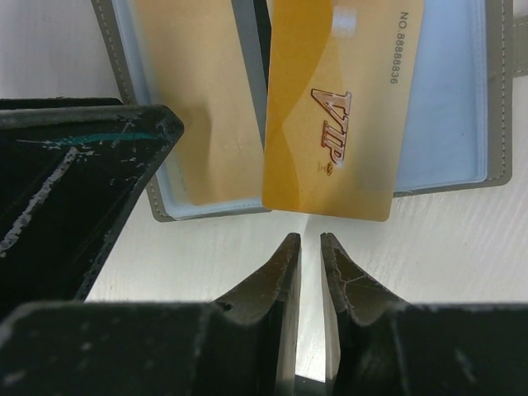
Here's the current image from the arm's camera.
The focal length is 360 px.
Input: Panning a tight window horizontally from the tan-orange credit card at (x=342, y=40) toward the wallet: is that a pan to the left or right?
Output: left
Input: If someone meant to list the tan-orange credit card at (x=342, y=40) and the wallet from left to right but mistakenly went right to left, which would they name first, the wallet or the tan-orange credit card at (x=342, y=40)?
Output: the tan-orange credit card
